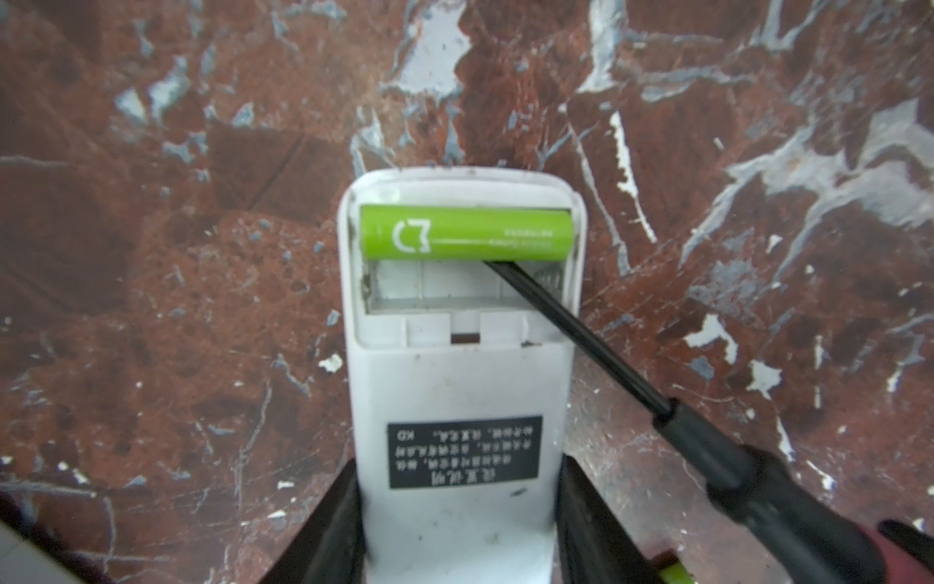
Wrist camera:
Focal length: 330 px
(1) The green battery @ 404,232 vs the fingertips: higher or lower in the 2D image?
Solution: The green battery @ 404,232 is higher in the 2D image.
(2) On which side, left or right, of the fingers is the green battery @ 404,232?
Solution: It's left for the green battery @ 404,232.
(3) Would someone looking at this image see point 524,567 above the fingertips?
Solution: No.
